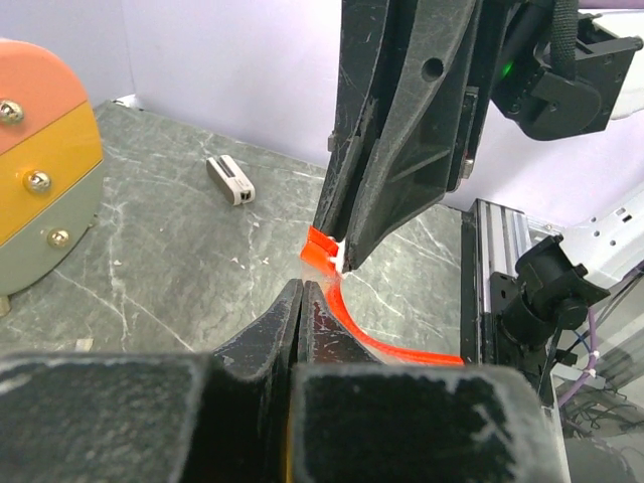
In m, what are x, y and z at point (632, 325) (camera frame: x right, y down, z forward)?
(0.707, 0.185, 0.884)

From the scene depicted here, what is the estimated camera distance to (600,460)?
826 mm

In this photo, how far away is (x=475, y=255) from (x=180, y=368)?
26.02 inches

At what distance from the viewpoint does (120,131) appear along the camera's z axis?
0.689 metres

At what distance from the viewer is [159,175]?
62.8cm

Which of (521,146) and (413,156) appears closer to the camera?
(413,156)

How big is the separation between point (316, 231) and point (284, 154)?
0.618 m

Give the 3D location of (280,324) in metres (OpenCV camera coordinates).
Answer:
(-0.010, 0.020, 0.098)

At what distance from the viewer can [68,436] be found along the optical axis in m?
0.030

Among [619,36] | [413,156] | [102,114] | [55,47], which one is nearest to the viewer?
[413,156]

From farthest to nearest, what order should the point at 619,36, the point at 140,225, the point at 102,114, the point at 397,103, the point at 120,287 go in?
the point at 102,114 > the point at 140,225 > the point at 120,287 > the point at 619,36 > the point at 397,103

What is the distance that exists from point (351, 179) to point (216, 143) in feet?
2.025

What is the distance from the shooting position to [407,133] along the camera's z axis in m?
0.149

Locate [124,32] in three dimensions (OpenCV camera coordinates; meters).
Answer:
(-0.357, -0.384, 0.707)

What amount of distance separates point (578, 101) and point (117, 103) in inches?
30.45

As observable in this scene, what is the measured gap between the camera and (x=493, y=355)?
499mm

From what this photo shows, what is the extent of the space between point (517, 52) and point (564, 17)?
2.9 cm

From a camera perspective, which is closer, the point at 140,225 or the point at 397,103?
the point at 397,103

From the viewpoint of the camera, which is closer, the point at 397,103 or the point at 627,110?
the point at 397,103

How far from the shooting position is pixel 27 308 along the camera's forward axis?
1.416 feet

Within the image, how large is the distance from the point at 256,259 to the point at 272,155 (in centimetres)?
25.9

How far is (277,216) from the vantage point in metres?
0.612

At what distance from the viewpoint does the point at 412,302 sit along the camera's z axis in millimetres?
543
